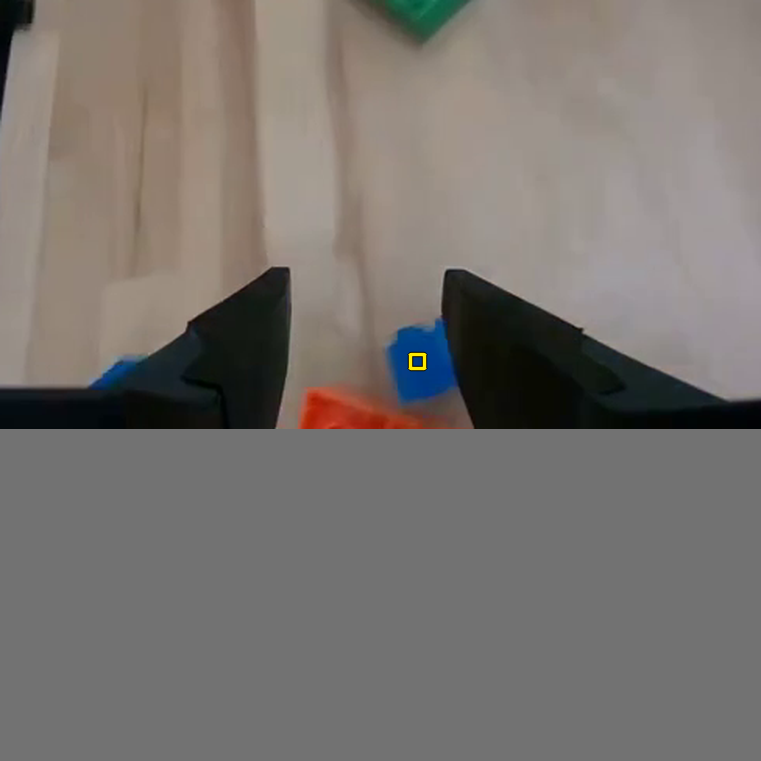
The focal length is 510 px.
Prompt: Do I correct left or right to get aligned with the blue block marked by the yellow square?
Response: right

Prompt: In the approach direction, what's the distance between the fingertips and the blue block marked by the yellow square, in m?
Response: 0.046

